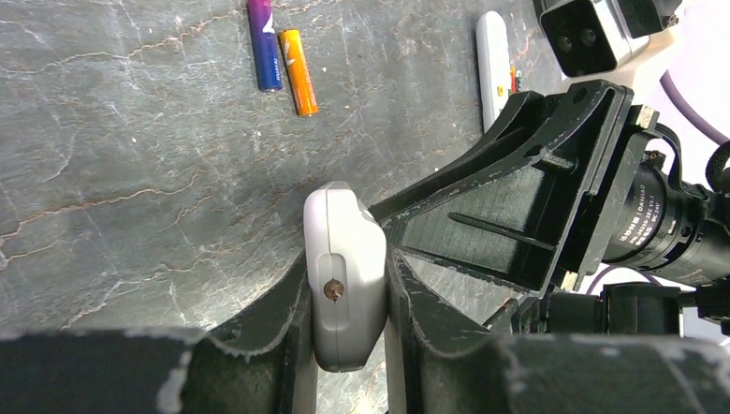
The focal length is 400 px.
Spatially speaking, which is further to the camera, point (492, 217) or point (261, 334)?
point (492, 217)

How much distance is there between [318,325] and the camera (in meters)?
0.102

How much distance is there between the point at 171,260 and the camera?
159mm

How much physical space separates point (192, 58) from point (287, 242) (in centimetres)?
9.5

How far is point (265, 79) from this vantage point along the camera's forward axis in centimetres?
19.1

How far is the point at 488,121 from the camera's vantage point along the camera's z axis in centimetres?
39.2

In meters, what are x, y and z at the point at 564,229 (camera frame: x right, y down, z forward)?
(0.089, 0.010, 0.180)

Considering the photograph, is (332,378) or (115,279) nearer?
(115,279)

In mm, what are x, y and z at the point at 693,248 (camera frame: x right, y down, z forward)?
(171, 22, 211)

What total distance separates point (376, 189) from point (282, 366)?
0.207m

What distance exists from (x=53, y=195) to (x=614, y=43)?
248 millimetres

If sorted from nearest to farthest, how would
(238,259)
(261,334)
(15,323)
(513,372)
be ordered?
1. (513,372)
2. (261,334)
3. (15,323)
4. (238,259)

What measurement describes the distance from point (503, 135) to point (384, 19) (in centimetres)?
12.8

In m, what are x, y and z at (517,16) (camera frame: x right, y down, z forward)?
(0.192, -0.241, 0.508)

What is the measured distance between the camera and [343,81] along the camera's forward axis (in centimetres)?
24.3

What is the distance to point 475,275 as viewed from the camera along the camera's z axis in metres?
0.187

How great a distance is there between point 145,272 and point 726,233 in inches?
11.10

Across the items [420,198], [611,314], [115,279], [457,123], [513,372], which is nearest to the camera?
[513,372]

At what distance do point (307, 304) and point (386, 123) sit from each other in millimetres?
202

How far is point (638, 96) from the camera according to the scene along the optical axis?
195mm

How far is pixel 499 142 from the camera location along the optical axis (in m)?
0.212

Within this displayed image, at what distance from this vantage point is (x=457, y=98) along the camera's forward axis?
364 mm

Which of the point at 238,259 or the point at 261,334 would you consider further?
the point at 238,259
